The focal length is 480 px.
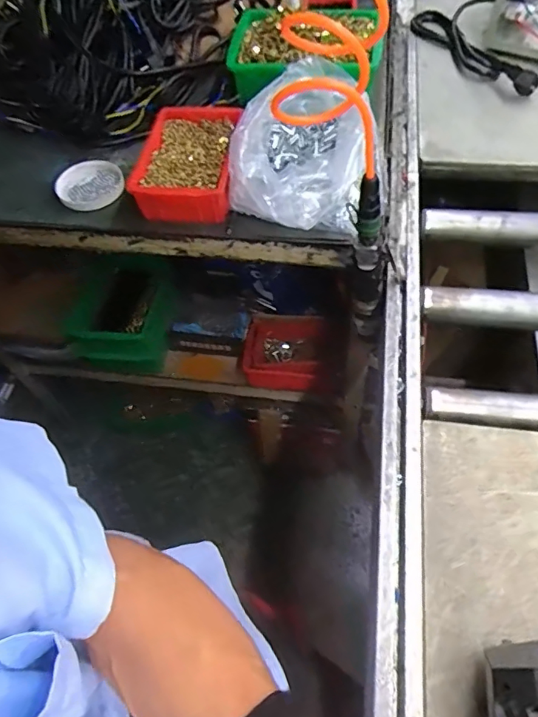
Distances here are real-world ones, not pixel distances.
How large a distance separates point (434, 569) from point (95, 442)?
101.3 cm

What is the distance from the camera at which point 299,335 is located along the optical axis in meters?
1.003

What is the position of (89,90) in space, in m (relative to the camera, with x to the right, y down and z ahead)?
(-0.297, -0.444, 0.803)

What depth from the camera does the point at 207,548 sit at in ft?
1.842

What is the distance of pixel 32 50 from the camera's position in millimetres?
772

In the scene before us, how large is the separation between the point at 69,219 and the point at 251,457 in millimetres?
793

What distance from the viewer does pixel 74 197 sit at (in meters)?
0.724

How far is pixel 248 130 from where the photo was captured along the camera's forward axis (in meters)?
0.679

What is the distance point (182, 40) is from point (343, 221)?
0.498m

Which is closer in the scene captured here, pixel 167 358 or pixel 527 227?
pixel 527 227

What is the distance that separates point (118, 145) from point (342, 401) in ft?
1.974

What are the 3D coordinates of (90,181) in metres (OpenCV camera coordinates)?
(-0.274, -0.272, 0.743)

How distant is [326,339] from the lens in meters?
0.932

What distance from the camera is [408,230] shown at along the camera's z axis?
26.51 inches

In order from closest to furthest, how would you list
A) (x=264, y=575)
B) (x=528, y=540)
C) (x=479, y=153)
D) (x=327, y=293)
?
1. (x=528, y=540)
2. (x=479, y=153)
3. (x=327, y=293)
4. (x=264, y=575)

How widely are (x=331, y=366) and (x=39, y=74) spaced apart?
0.701m

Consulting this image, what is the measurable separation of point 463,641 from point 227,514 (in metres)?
0.873

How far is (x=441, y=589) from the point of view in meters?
0.430

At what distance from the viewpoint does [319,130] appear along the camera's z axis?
0.752 m

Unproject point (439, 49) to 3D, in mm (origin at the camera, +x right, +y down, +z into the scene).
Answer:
(325, -590, 924)

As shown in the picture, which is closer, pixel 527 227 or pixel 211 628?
pixel 211 628

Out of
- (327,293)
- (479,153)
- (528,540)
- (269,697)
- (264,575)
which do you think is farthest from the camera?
(264,575)

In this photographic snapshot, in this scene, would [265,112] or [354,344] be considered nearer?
[265,112]
